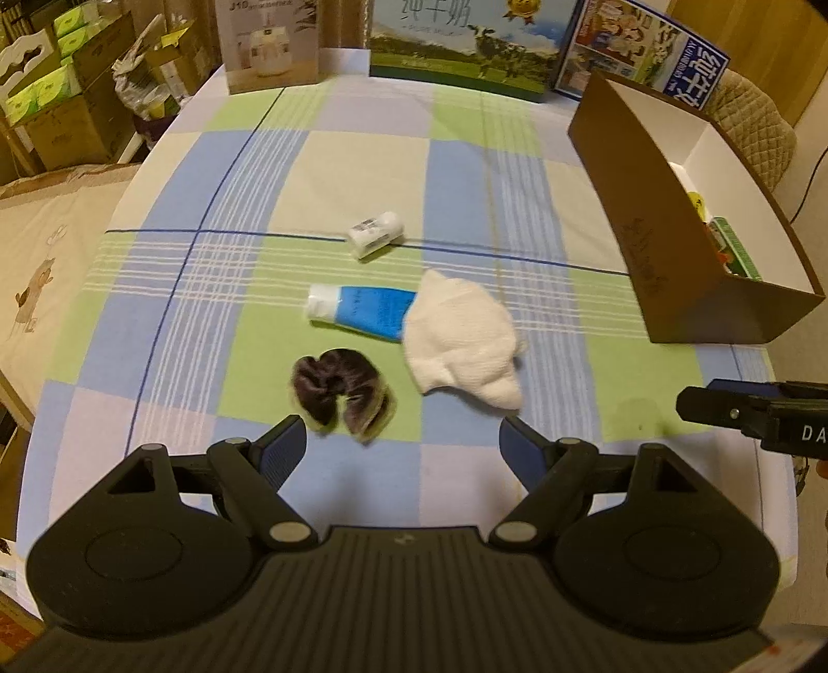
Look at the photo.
1. If every pixel's x were replaced by width minus x, which side would the brown box at pixel (648, 150) land on, left or right?
Left.
2. Suppose two grippers wait at opposite side edges of the image. Which one, left or right, has the shorter reach to the brown box at pixel (648, 150)?
Right.
